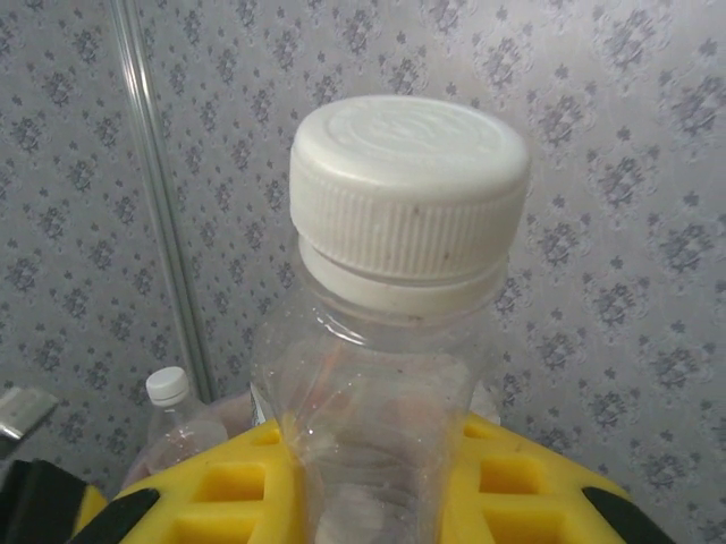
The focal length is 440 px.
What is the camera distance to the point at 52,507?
0.267 meters

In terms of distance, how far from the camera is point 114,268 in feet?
2.447

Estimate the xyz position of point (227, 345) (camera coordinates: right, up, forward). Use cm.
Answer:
(-26.4, -14.0, 85.3)

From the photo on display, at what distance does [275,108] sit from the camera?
0.636m

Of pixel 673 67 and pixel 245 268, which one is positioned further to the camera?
pixel 245 268

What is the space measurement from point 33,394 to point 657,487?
62.8 centimetres

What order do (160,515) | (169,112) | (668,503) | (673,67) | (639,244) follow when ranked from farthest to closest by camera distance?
1. (169,112)
2. (668,503)
3. (639,244)
4. (673,67)
5. (160,515)

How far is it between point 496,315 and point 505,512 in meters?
0.510

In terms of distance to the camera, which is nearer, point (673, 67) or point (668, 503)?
point (673, 67)

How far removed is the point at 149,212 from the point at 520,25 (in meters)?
0.662

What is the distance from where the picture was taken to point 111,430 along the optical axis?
760 mm

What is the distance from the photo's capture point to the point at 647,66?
15.77 inches

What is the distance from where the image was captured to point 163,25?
706 millimetres

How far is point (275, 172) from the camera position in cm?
67.0

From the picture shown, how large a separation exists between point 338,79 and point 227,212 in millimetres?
305

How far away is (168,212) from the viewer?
0.806m

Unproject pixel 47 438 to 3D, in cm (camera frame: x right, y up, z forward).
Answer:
(-48.9, -25.5, 67.5)
